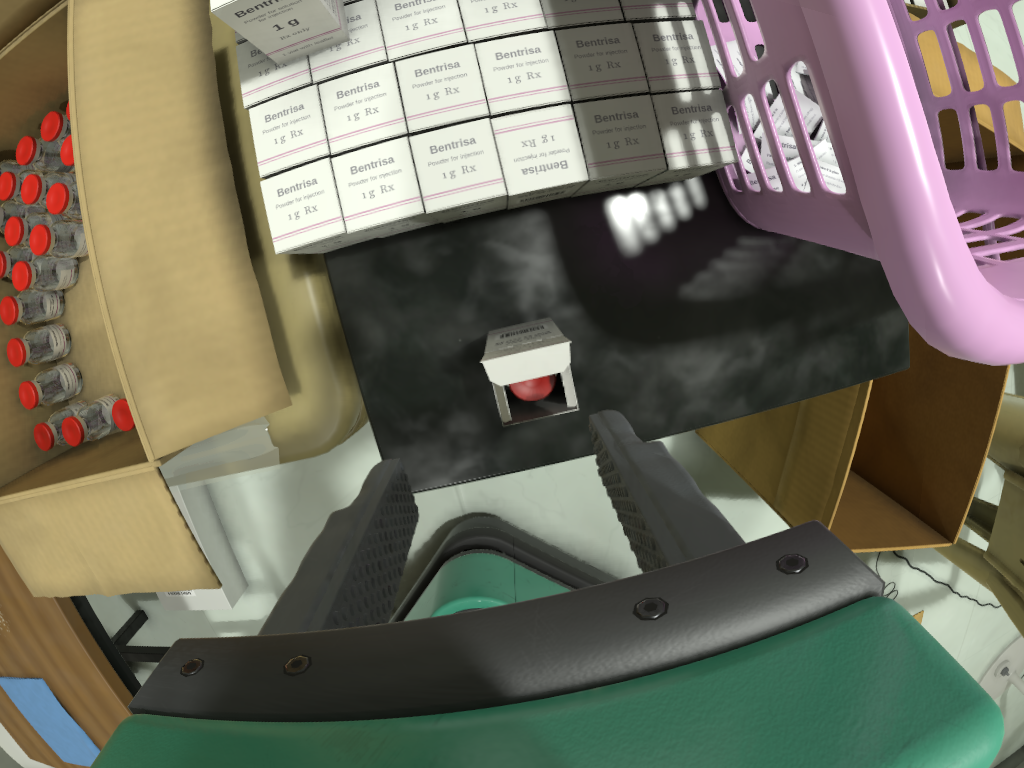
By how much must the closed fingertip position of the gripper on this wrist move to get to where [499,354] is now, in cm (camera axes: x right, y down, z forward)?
(-0.1, -4.1, 3.0)

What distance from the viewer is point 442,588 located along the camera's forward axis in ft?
2.047

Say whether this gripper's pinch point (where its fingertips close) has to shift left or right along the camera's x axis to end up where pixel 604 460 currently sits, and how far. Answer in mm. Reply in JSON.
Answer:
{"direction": "right", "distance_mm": 32}

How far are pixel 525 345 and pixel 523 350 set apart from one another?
20mm

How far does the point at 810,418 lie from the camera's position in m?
0.480

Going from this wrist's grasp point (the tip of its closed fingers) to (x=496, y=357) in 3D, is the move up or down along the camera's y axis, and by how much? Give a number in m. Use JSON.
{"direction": "up", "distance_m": 0.040}

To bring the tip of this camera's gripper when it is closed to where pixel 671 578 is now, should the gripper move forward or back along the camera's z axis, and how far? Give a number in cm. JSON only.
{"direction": "back", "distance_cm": 11.5}

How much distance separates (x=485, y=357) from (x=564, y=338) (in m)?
0.034

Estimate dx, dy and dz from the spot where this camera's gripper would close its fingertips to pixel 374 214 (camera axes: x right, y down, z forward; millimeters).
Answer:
(-57, -104, 37)

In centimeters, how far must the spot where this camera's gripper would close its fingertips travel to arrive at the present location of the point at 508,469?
14.1

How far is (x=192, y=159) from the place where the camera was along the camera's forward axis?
0.703 feet

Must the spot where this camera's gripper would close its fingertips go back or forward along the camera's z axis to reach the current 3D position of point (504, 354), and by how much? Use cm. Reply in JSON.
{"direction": "forward", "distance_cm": 2.5}

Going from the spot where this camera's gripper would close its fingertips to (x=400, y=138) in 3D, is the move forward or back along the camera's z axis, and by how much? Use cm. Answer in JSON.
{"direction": "forward", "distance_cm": 2.9}

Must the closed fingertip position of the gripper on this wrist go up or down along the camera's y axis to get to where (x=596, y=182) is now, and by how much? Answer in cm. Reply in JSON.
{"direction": "up", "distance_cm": 12.3}

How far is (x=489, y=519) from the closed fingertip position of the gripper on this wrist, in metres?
0.625

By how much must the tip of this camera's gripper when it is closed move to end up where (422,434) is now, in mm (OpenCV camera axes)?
(-50, 1, 133)

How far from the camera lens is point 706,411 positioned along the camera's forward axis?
0.316 m

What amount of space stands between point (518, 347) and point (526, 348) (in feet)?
0.043

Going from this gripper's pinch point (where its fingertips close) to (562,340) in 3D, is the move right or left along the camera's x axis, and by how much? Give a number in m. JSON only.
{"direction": "right", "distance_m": 0.024}

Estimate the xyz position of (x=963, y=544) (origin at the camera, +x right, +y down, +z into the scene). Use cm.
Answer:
(71.0, 25.2, 58.9)
